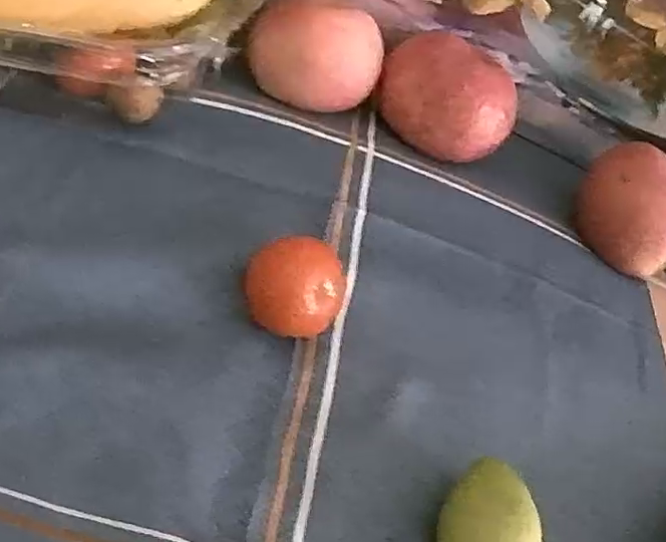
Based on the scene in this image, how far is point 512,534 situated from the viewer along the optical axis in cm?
18.5

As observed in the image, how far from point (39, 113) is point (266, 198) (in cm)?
11.9

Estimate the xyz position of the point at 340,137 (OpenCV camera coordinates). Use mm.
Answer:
(4, -71, 321)

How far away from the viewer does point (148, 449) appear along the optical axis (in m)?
0.192

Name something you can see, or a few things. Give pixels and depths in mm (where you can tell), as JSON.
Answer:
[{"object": "blue checked cloth", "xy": [9, 356], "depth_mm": 195}, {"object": "clear tray", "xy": [69, 45]}]

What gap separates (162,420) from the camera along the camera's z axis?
7.89 inches

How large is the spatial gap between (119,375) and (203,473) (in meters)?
0.046

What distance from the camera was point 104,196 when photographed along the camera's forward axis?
0.819 ft

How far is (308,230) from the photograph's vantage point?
273 mm

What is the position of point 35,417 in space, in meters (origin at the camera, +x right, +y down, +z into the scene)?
(-0.100, 0.044, 0.185)

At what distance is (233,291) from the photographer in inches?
9.50

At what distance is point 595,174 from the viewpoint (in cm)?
33.5

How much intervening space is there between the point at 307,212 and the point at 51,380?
13.5cm

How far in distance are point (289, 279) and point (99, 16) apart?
0.481 feet

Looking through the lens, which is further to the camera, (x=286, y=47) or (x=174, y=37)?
(x=286, y=47)

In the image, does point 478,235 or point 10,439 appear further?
point 478,235

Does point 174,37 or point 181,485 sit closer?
point 181,485

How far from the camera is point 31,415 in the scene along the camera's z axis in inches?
7.29
